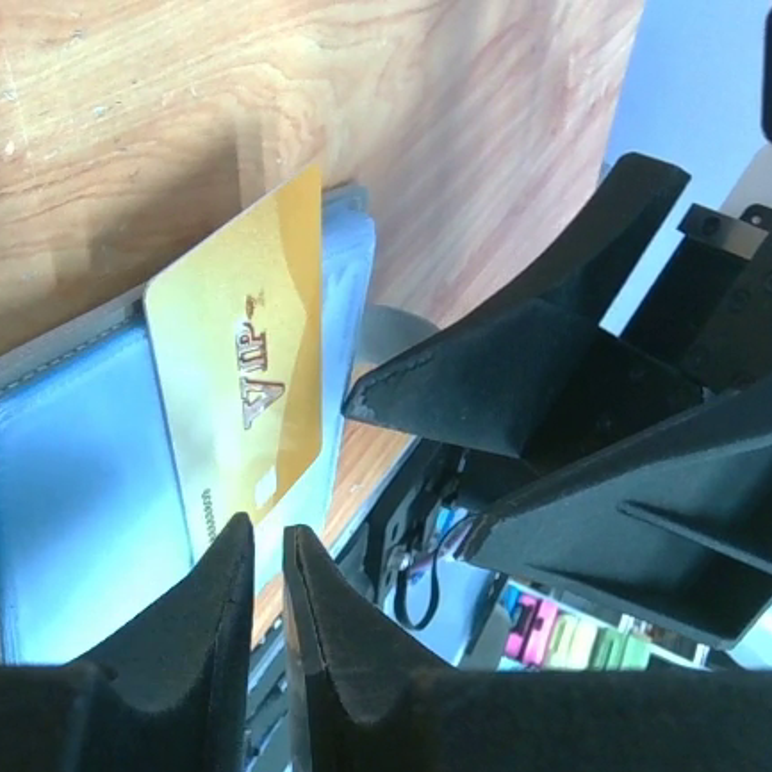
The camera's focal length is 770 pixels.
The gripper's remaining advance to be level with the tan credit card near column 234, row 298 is 35 mm.
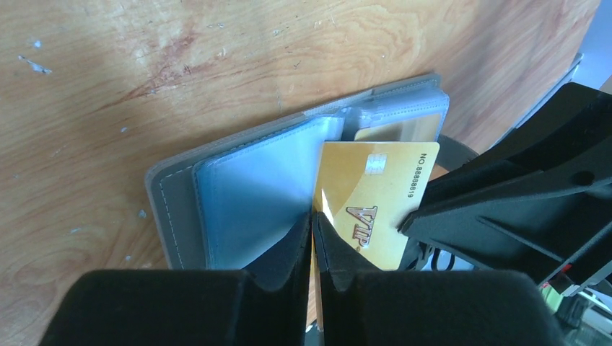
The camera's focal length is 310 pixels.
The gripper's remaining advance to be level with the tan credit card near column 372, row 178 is 7 mm.
